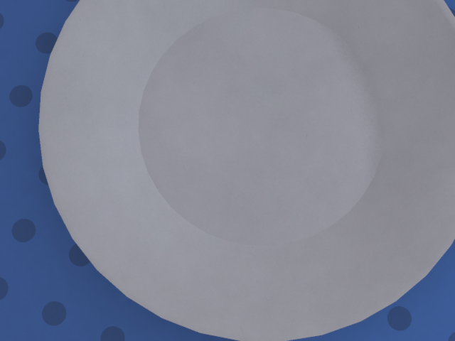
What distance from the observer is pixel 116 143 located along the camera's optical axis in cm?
42.6

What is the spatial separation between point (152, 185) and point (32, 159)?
0.061m

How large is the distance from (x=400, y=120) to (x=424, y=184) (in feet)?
0.113

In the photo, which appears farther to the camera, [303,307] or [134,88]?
[134,88]

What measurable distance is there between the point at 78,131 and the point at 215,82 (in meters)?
0.071

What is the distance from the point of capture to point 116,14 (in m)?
0.433

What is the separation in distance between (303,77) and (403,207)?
0.081 meters

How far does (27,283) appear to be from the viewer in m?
0.419

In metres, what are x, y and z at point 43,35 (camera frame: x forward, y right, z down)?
(0.446, -0.092, -0.068)

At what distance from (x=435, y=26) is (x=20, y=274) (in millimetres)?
232

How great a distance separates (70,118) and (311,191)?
12.0cm

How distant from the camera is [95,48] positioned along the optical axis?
1.409 ft

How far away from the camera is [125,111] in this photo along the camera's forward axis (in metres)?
0.431

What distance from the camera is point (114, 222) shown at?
16.22 inches

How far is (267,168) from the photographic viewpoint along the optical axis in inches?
16.84

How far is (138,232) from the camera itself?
0.413 metres

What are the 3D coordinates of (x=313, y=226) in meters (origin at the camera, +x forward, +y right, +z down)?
(0.422, 0.041, 0.027)

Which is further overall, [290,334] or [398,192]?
[398,192]

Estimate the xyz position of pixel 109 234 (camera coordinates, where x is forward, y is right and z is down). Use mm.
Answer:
(409, -54, 29)

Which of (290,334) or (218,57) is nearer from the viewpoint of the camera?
(290,334)

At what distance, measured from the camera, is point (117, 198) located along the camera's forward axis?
0.417 metres
